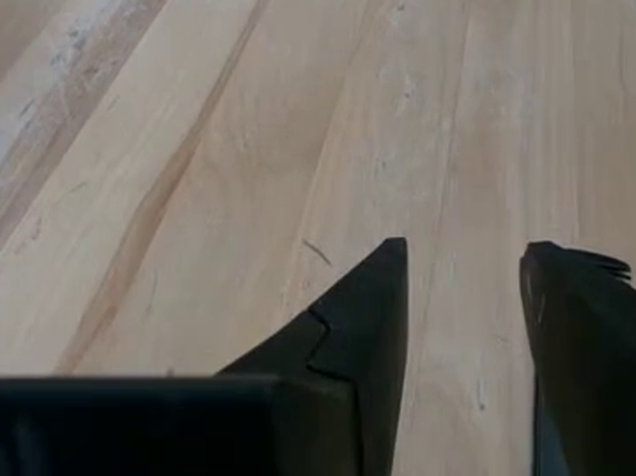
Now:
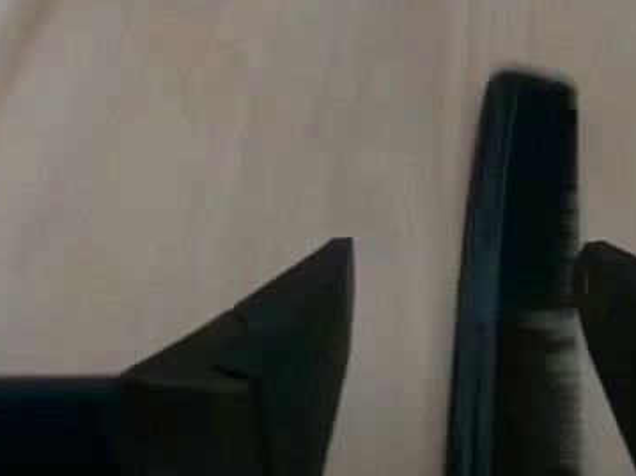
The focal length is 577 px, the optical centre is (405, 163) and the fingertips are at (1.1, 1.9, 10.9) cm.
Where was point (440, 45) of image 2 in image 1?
[499, 222]
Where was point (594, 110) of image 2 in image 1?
out of view
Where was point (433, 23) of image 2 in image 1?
[491, 202]
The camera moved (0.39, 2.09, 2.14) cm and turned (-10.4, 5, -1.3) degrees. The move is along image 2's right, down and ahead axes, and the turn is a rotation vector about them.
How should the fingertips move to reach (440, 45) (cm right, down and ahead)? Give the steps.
In image 1: (499, 222)
Lens distortion: small
Corrected for the turn = (499, 222) rotated by (10.4, -5, 1.3) degrees = (447, 118)
Parallax in y = 118 - 45 = 73 px
Pixels from centre = 118 - 163 = -45 px
Depth = (focal length * move down - pixels from centre * move ahead) / parallax = (577 * 2.09 - (-45) * 2.14) / 73 = (1205.93 - (-96.3)) / 73 = 1302.23 / 73 = 17.8 cm
Right of the camera = (x - centre x) * depth / focal length = (440 - 405) * 17.8 / 577 = 1.1 cm
Down from the camera = (y - centre y) * depth / focal length = (45 - 163) * 17.8 / 577 = -3.6 cm
From the fingertips = (right, down, depth) - fingertips = (1.1, -3.6, 17.8) - (1.1, 1.9, 10.9) = (0.0, -5.5, 6.9) cm
Would closing now pinch that exact spot? no
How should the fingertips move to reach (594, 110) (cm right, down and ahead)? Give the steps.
In image 1: out of view, so can't triangulate
Depth ≈ 16.8 cm
Right of the camera = (x - centre x) * depth / focal length = (594 - 405) * 16.8 / 577 = 5.5 cm
Down from the camera = (y - centre y) * depth / focal length = (110 - 163) * 16.8 / 577 = -1.5 cm
From the fingertips = (right, down, depth) - fingertips = (5.5, -1.5, 16.8) - (1.1, 1.9, 10.9) = (4.4, -3.4, 5.9) cm
Would closing now pinch that exact spot? no
